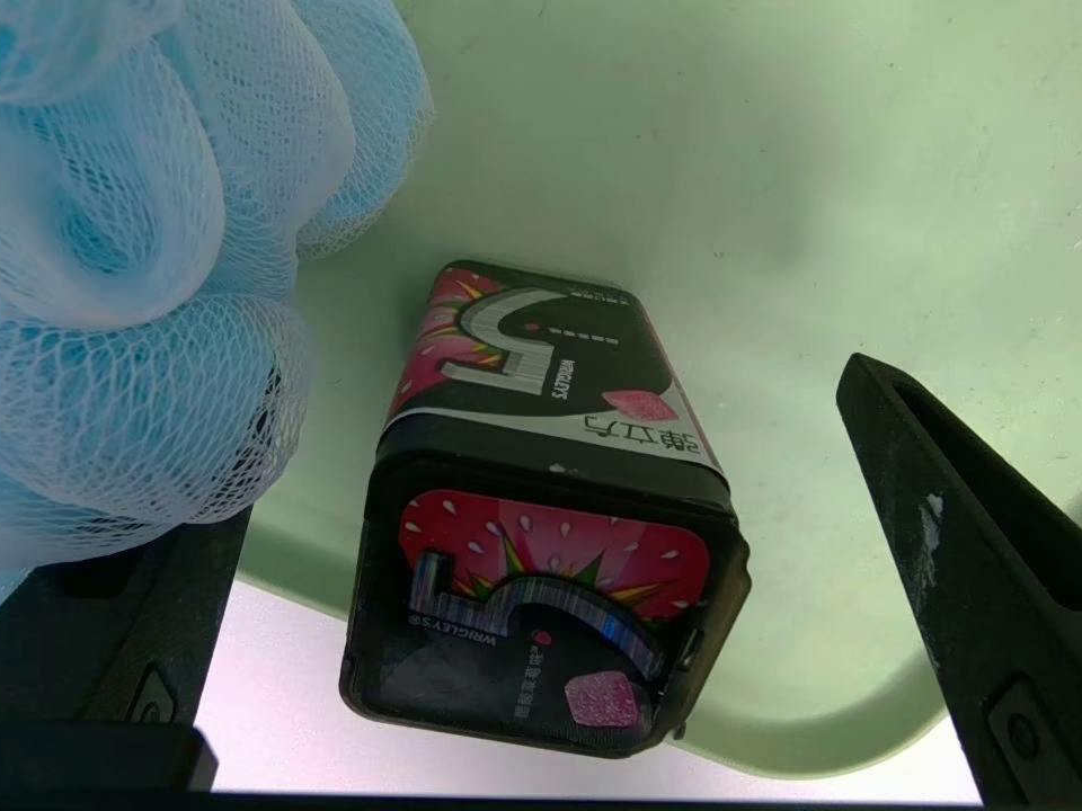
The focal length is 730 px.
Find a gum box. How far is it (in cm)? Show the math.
Pixel: (543, 507)
Opposite edges: (368, 481), (747, 544)
Size in pixels = √((747 - 368)² + (544 - 481)²) = 384 px
Actual size ≈ 4.2 cm
Depth = focal length · actual size / size in pixels = 730 · 4.2 / 384 = 8.0 cm
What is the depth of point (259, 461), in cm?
8.2
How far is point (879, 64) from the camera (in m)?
0.131
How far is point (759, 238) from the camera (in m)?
0.145
